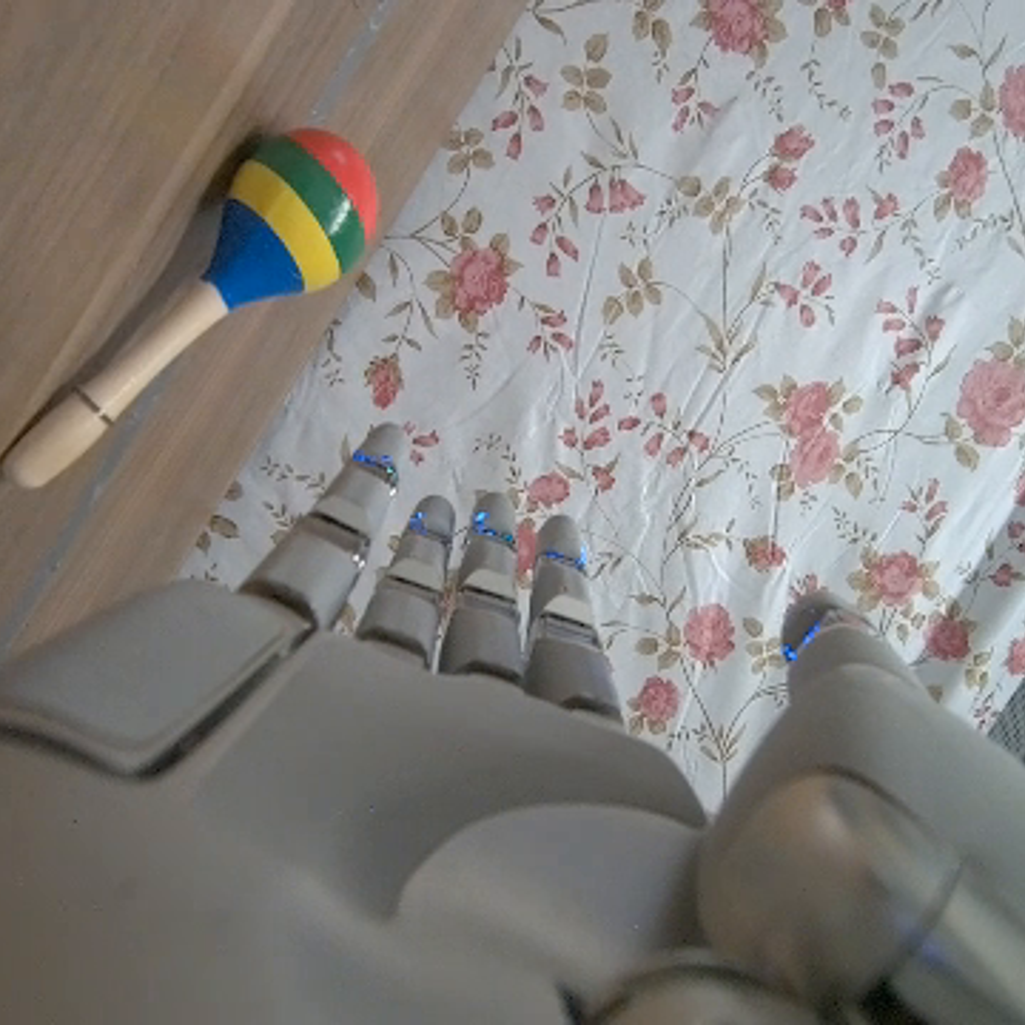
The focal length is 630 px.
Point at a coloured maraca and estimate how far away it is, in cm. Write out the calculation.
Pixel: (300, 209)
Edges: (27, 485), (357, 154)
Apparent size = √((357 − 27)² + (485 − 154)²) = 467 px
Physical size ≈ 17.9 cm
Distance = focal length × physical size / apparent size = 630 × 17.9 / 467 = 24.1 cm
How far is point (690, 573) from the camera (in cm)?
64.7
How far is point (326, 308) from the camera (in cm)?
50.1
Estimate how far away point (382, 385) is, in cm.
58.6
